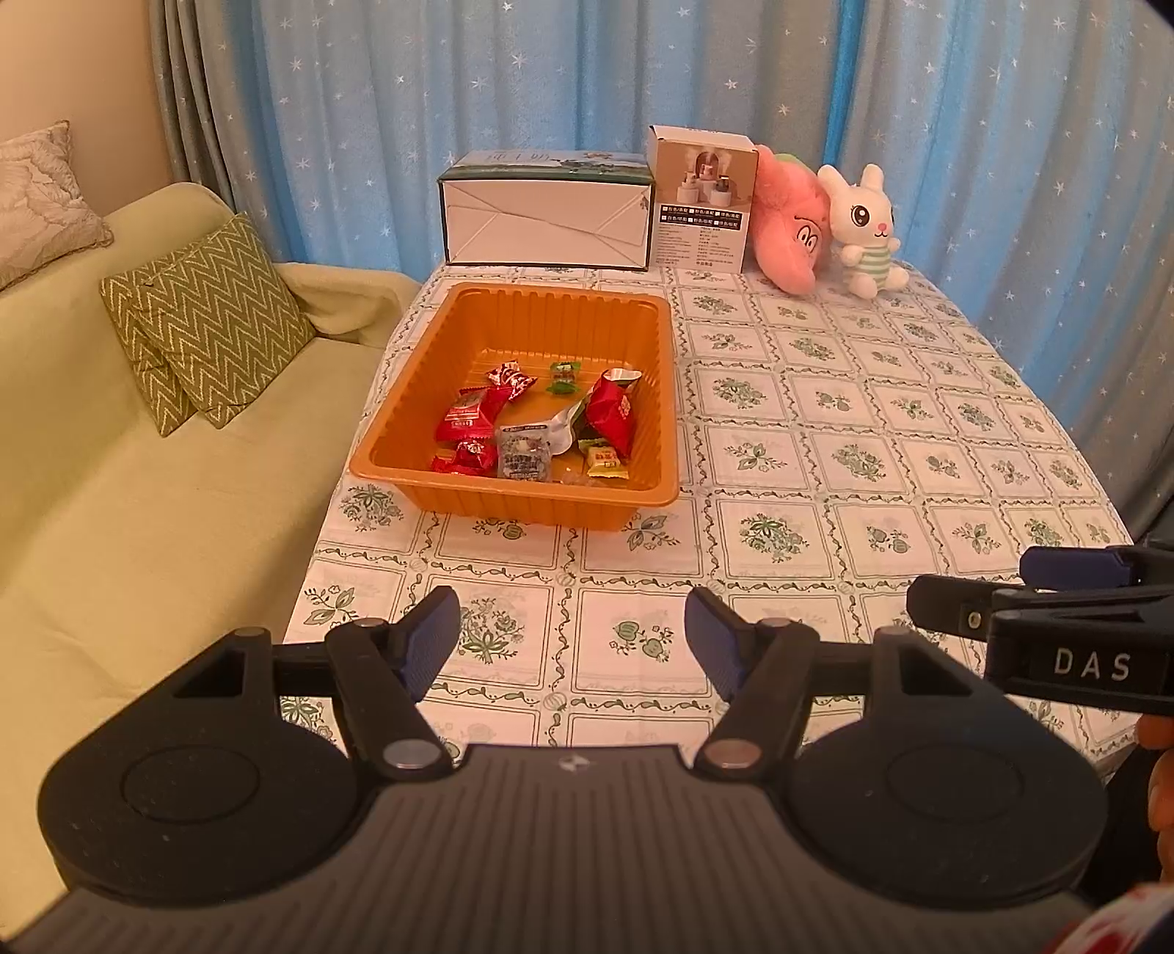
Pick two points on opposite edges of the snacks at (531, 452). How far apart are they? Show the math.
Actual size ≈ 4.2 cm
Opposite edges: (497, 454), (552, 452)
Size in the image = √((552 - 497)² + (454 - 452)²) = 55 px
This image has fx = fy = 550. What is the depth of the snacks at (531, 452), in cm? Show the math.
Depth = focal length × actual size / size in the image = 550 × 4.2 / 55 = 42.0 cm
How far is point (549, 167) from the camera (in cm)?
64.4
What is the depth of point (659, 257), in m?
0.70
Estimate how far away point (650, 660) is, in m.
0.32
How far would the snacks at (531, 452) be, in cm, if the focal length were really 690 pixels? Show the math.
Depth = focal length × actual size / size in the image = 690 × 4.2 / 55 = 52.7 cm
